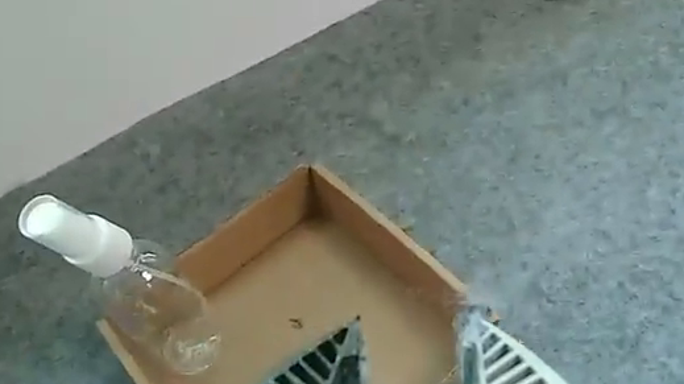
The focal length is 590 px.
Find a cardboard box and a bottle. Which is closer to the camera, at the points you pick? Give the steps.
Cardboard box: pixel (310, 260), depth ≈ 37.5 cm
Bottle: pixel (152, 304), depth ≈ 29.5 cm
Comparison: 29.5 < 37.5
Answer: bottle
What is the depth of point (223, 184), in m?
0.418
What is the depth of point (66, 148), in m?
0.437
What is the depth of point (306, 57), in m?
0.481
